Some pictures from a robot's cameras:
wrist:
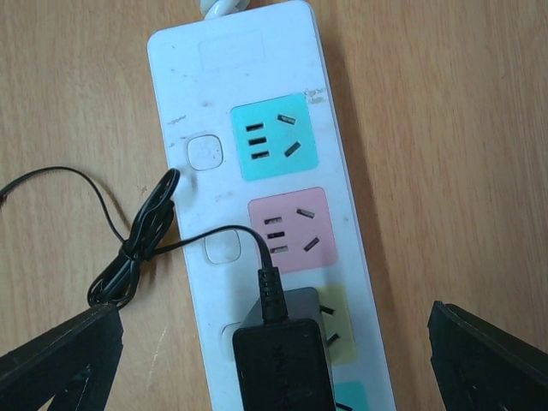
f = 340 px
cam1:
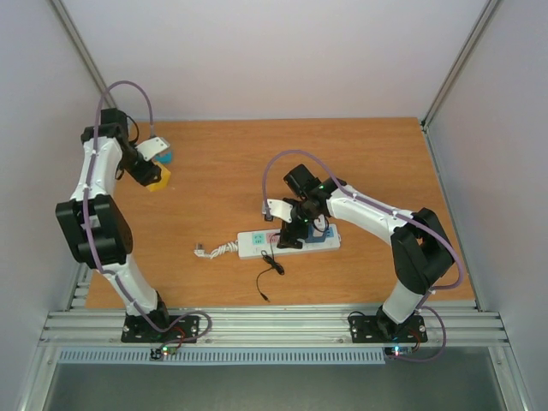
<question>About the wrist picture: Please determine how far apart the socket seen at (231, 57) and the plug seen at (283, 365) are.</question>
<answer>~0.126 m</answer>
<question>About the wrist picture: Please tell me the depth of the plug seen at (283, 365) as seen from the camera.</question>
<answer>~0.095 m</answer>
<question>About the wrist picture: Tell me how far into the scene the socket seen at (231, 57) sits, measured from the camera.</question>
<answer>~0.150 m</answer>
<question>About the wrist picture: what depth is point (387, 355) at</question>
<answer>~0.169 m</answer>
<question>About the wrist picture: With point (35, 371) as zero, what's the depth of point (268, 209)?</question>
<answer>~0.084 m</answer>
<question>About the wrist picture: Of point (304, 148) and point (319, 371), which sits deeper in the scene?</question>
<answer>point (304, 148)</answer>
